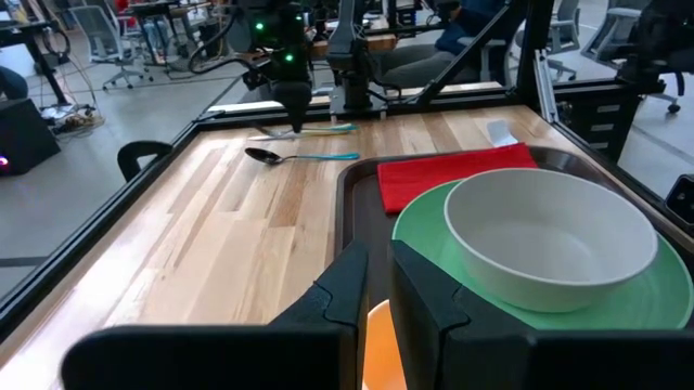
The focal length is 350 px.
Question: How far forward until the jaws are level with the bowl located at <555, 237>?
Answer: For the fingertips to be even with the bowl located at <555, 237>, the arm must advance 24.5 centimeters.

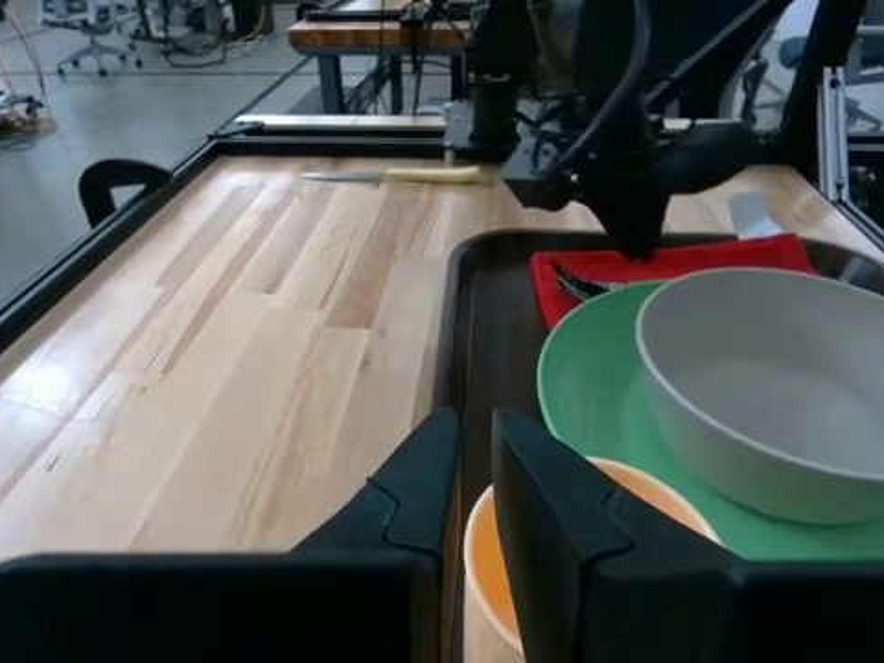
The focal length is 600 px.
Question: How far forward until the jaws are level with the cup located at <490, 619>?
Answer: For the fingertips to be even with the cup located at <490, 619>, the arm must advance 4.9 centimeters.

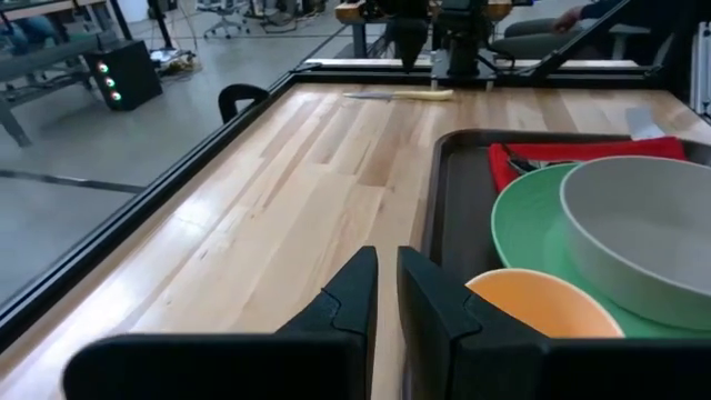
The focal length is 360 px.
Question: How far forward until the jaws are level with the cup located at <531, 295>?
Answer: For the fingertips to be even with the cup located at <531, 295>, the arm must advance 9.5 centimeters.

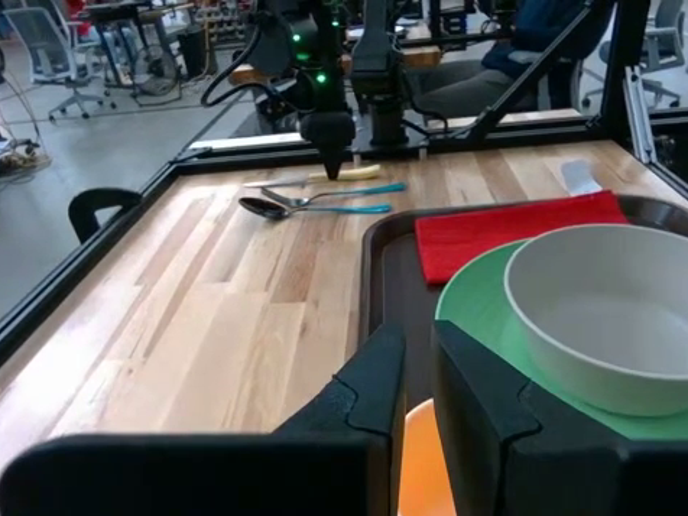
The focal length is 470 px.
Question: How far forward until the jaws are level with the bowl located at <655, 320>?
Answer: For the fingertips to be even with the bowl located at <655, 320>, the arm must advance 24.2 centimeters.

